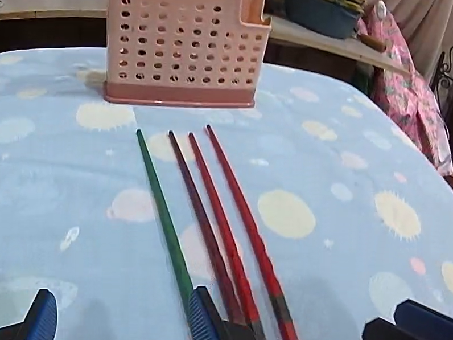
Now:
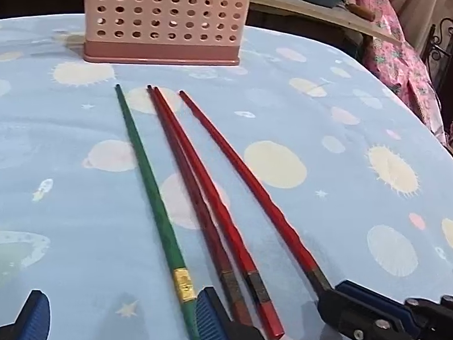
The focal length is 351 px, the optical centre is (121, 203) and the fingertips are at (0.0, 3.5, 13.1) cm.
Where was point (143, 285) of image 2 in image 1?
[162, 333]
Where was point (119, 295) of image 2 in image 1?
out of view
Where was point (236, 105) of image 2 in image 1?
[251, 152]
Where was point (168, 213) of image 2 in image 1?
[186, 264]
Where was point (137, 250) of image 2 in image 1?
[157, 301]
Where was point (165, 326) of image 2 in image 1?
out of view
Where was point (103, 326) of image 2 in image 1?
out of view
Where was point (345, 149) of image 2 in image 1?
[353, 196]
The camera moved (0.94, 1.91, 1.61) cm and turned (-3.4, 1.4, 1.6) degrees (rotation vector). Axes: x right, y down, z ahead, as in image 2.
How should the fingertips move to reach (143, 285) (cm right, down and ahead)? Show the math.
In image 1: (162, 333)
Lens distortion: too large to triangulate
Depth by eye: about 17.6 cm
Right of the camera = (x - centre x) * depth / focal length = (143 - 121) * 17.6 / 351 = 1.1 cm
Down from the camera = (y - centre y) * depth / focal length = (285 - 203) * 17.6 / 351 = 4.1 cm
From the fingertips = (right, down, depth) - fingertips = (1.1, 4.1, 17.6) - (0.0, 3.5, 13.1) = (1.1, 0.6, 4.5) cm
Is that point where the fingertips would close? no
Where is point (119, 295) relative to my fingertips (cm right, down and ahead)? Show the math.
In image 1: out of view, so can't triangulate
Depth by eye: about 17.3 cm
Right of the camera = (x - centre x) * depth / focal length = (119 - 121) * 17.3 / 351 = -0.1 cm
Down from the camera = (y - centre y) * depth / focal length = (295 - 203) * 17.3 / 351 = 4.5 cm
From the fingertips = (right, down, depth) - fingertips = (-0.1, 4.5, 17.3) - (0.0, 3.5, 13.1) = (-0.1, 1.0, 4.2) cm
Is that point where the fingertips would close? no
